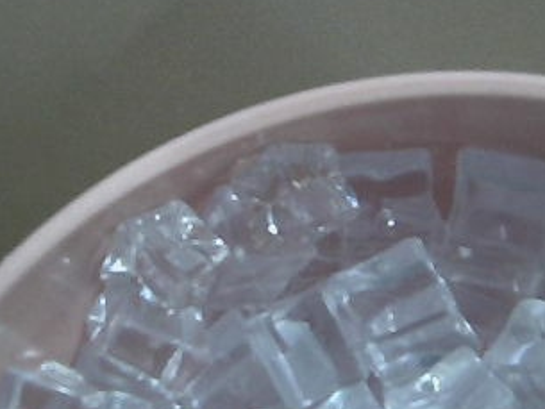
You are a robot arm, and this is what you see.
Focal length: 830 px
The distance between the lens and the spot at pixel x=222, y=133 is 12 centimetres.
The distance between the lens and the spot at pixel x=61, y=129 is 21 centimetres.
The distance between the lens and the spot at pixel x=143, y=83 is 21 centimetres.
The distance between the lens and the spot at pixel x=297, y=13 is 22 centimetres.
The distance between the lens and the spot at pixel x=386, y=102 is 13 centimetres.
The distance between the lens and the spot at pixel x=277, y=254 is 18 centimetres.
